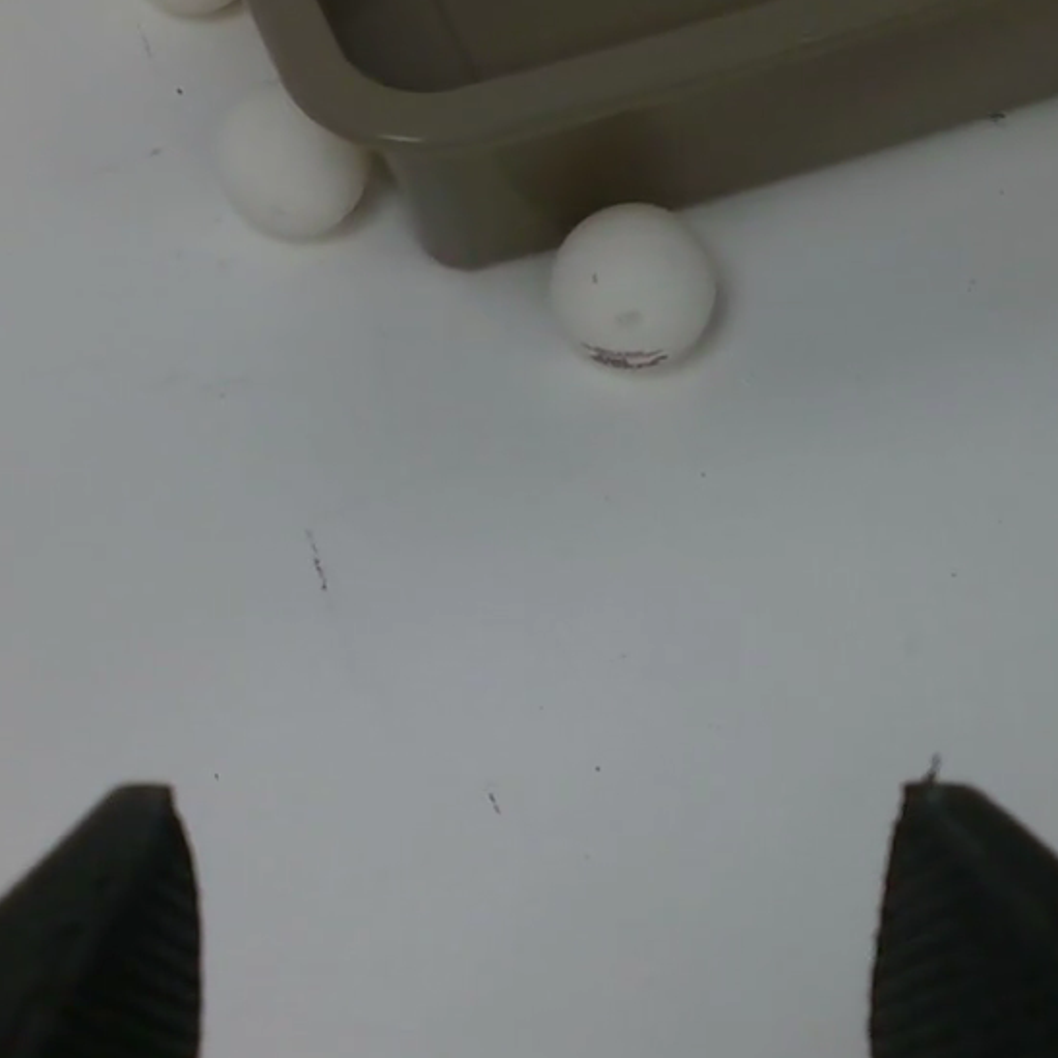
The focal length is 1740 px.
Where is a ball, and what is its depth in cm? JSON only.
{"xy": [635, 277], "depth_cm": 41.4}
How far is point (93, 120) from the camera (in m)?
0.49
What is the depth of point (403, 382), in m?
0.44
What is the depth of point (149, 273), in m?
0.46
